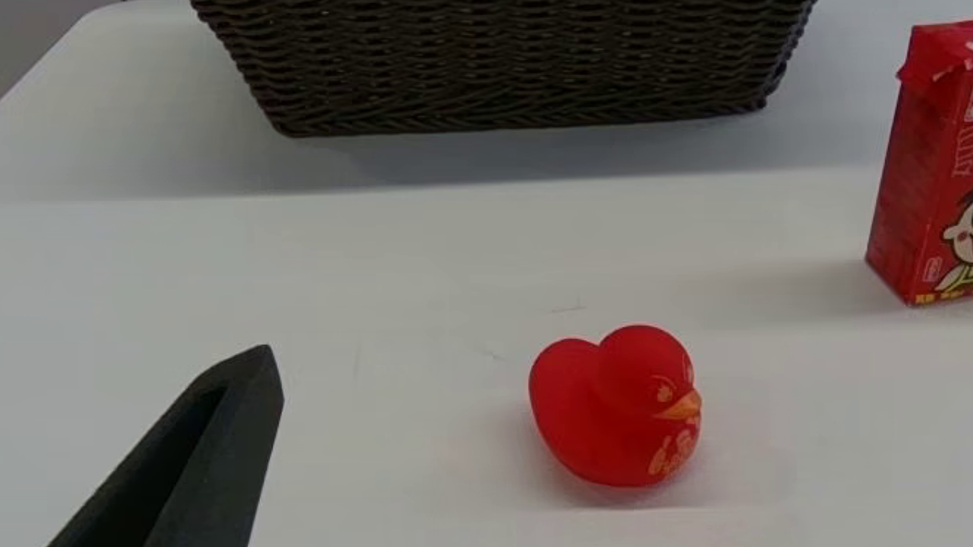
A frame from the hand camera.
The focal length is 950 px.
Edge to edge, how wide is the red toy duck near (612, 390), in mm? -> 44 mm
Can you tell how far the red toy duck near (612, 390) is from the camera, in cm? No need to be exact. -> 24 cm
